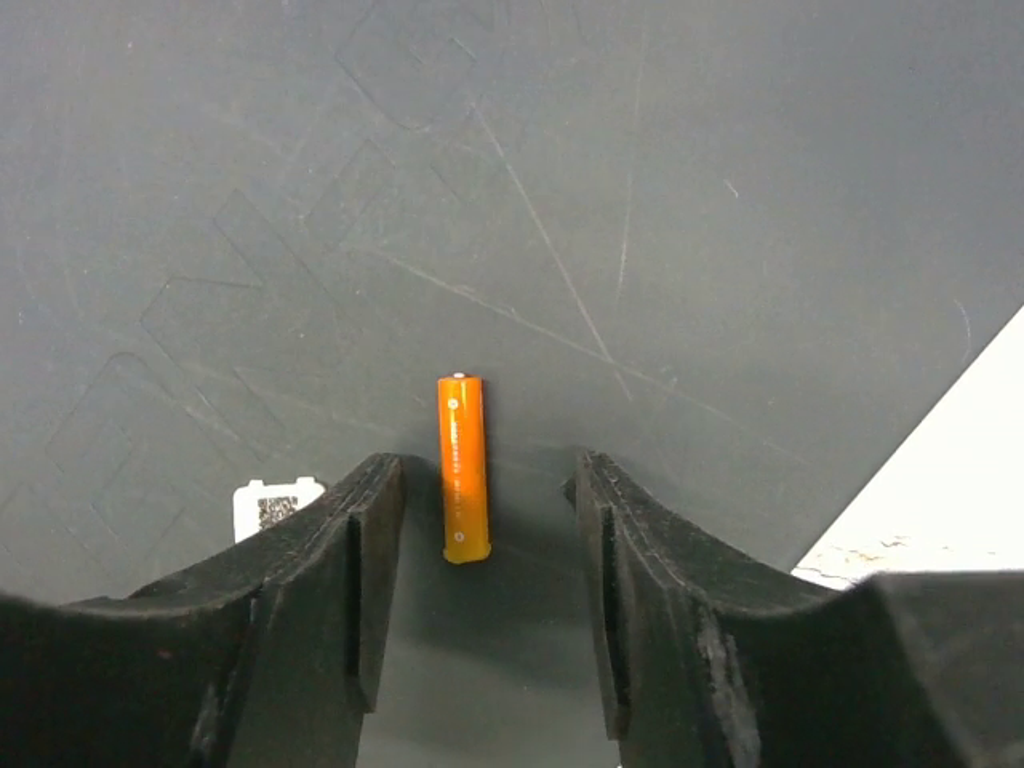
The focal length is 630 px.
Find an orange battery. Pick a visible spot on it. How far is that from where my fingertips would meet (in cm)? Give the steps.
Where the fingertips would meet: pixel (490, 470), depth ≈ 14.9 cm
Orange battery: pixel (460, 392), depth ≈ 14.7 cm
Forward = object depth - fingertip depth = 14.7 - 14.9 = -0.2 cm
Right of the fingertips ≈ -0.7 cm
Down from the fingertips ≈ -1.8 cm
Total distance = √(forward² + right² + down²) = √((-0.2)² + (-0.7)² + (-1.8)²) = 1.9 cm
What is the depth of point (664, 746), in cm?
7.6
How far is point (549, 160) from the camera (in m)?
0.15
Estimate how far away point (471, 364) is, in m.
0.15
